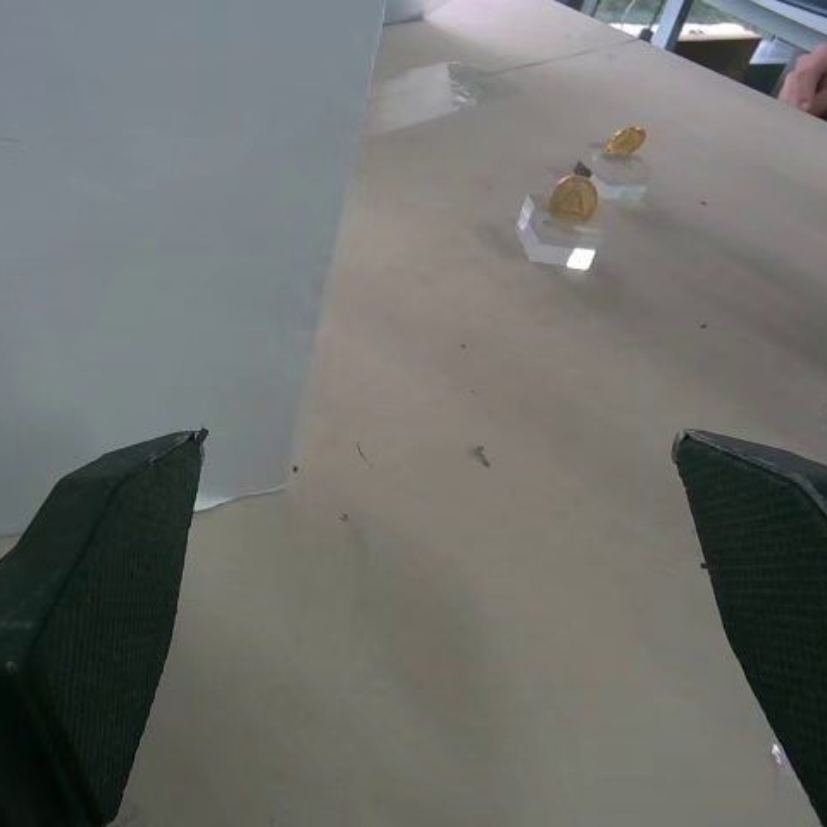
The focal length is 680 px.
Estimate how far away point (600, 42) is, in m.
0.591
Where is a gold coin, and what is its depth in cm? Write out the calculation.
Position in the image: (574, 198)
Edge pixels: (550, 197), (596, 197)
Size in the image = 596 − 550 = 46 px
Physical size ≈ 2.1 cm
Depth = focal length × physical size ÷ size in the image = 680 × 2.1 ÷ 46 = 31.0 cm
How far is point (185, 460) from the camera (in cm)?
9.4
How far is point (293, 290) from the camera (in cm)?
15.7
